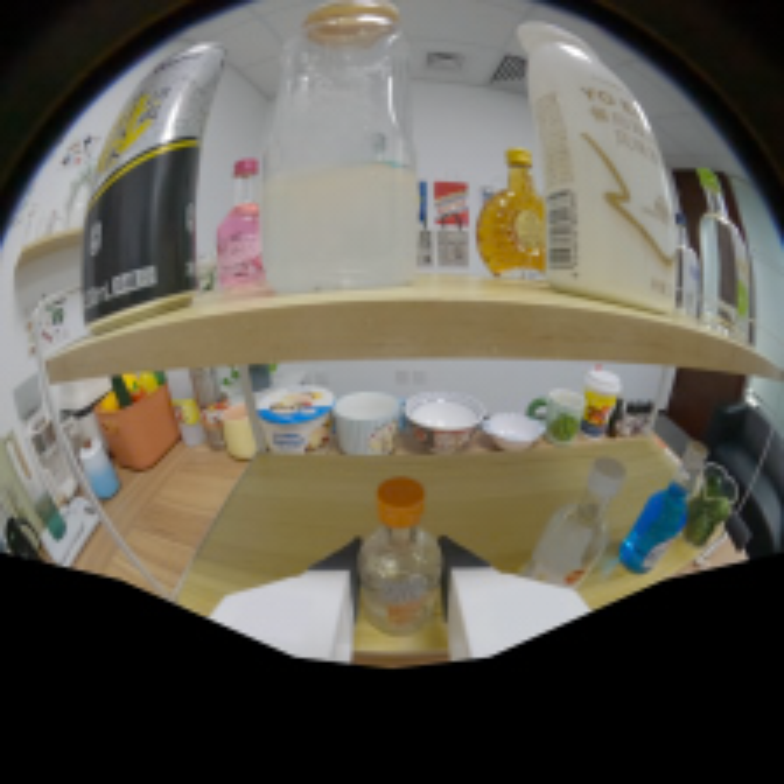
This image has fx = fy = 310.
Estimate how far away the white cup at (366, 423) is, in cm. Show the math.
True size ≈ 10.8 cm
Opposite edges: (334, 423), (397, 423)
Size in the image = 397 - 334 = 63 px
Depth = focal length × true size / size in the image = 310 × 10.8 / 63 = 53.1 cm
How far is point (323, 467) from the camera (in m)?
0.278
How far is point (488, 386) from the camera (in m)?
2.029
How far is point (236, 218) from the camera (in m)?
0.157
